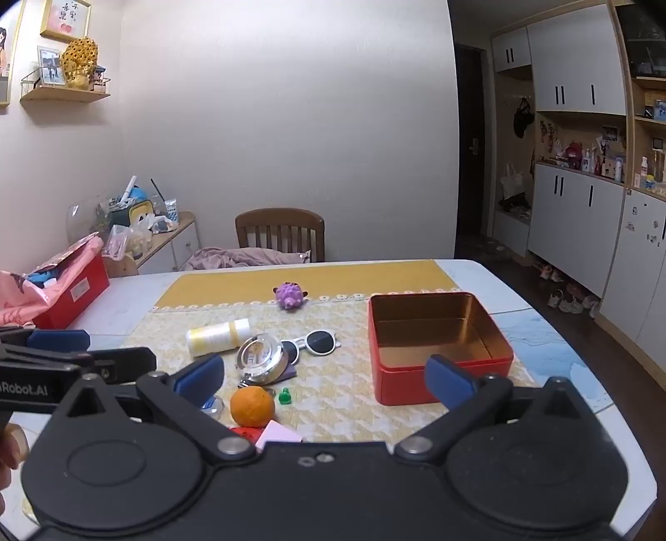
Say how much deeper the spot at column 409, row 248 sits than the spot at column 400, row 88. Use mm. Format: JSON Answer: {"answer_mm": 332}
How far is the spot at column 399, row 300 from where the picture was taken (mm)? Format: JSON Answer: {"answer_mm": 503}
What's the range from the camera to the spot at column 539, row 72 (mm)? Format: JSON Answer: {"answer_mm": 1618}
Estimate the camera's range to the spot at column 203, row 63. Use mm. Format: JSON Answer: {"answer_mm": 1065}
